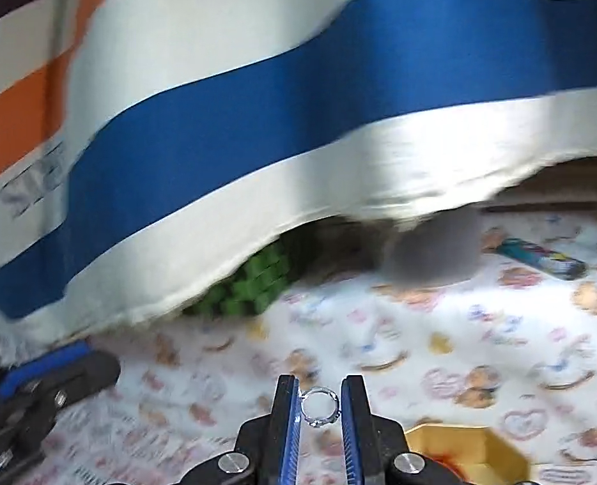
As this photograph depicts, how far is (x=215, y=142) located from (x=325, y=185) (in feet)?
0.236

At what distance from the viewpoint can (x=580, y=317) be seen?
0.629 feet

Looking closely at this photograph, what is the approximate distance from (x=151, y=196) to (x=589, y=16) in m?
0.295

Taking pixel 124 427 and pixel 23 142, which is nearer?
pixel 23 142

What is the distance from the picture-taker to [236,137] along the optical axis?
22.8 cm

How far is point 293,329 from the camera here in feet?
0.916

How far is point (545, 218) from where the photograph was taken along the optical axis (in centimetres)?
28.8

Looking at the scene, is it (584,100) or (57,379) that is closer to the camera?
(57,379)

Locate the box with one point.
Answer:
(468,452)

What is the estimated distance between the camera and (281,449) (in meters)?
0.078

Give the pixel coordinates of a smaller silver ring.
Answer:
(319,408)

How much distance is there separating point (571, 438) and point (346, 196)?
24.4cm

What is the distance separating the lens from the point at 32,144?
29.3 cm

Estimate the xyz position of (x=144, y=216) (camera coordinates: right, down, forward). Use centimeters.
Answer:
(-8.5, -1.5, 20.6)

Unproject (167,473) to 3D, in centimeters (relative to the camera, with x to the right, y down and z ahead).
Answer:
(-12.3, 20.5, 29.6)

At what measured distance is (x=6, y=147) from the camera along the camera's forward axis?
0.908 feet

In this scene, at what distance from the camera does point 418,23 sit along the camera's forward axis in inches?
6.15

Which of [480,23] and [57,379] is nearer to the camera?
[57,379]

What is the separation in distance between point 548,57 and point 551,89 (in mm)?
21
